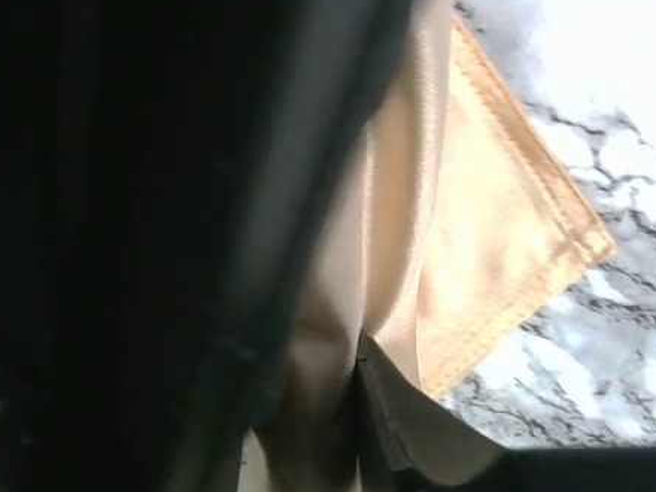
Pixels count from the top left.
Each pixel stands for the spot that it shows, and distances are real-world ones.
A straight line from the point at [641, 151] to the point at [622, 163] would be 0.6 centimetres long.
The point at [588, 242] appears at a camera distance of 16.5 centimetres.
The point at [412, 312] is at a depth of 14.9 centimetres.
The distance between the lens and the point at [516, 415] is 18.6 centimetres.
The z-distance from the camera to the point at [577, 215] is 16.1 centimetres.
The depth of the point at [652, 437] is 20.4 centimetres.
